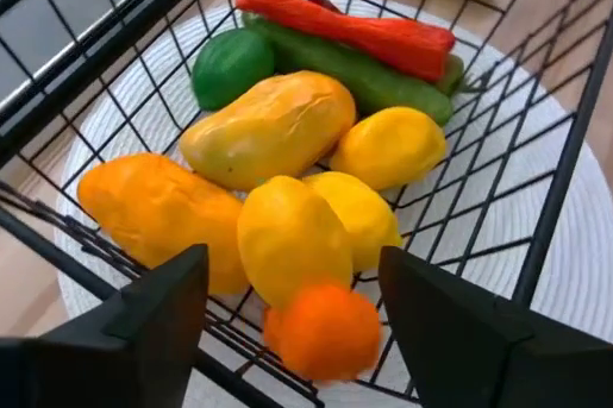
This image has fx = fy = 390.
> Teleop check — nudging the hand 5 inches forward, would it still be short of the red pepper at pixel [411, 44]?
yes
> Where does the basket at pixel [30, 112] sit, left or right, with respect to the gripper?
left
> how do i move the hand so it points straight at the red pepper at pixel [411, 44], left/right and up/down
right by 3.1 inches and up by 2.5 inches
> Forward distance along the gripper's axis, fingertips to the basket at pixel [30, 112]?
~6.7 inches
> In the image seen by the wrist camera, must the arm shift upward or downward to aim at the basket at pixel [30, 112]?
up
